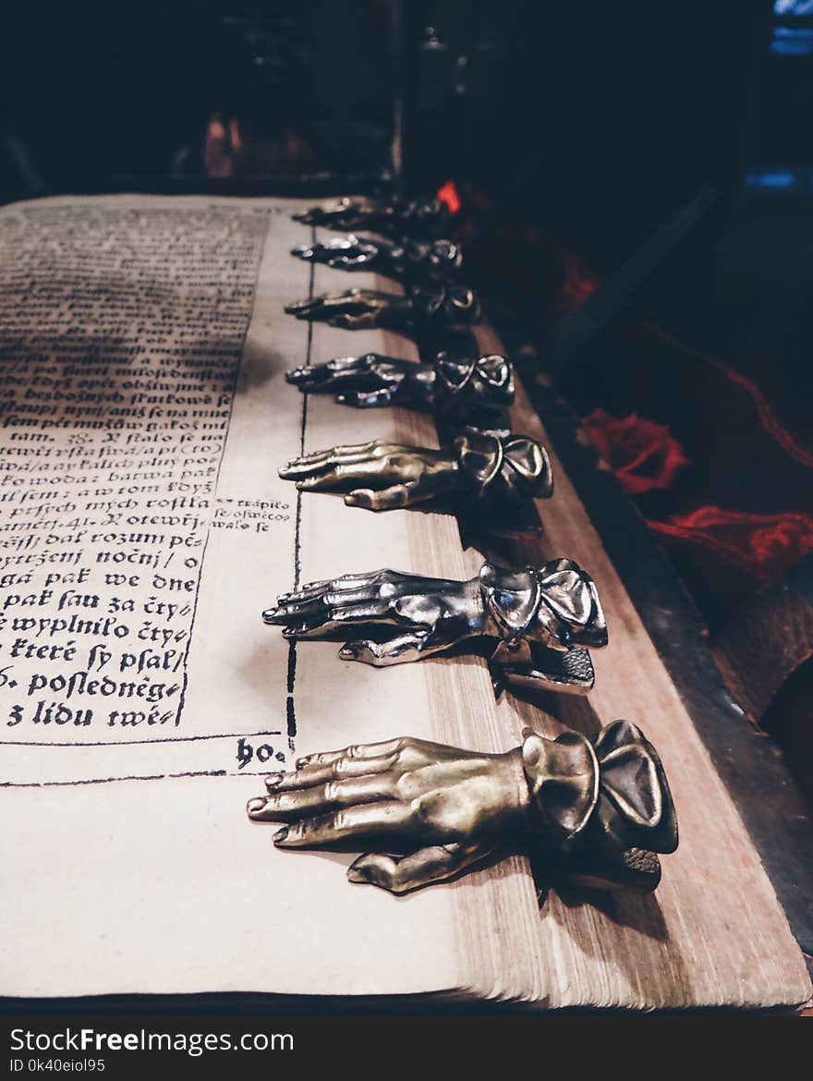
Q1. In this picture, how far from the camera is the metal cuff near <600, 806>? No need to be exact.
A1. 6 inches

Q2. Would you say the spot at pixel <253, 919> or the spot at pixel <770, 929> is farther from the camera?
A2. The spot at pixel <770, 929>

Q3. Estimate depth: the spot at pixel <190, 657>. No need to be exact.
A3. 8 inches

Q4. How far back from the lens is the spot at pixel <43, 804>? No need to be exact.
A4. 7 inches

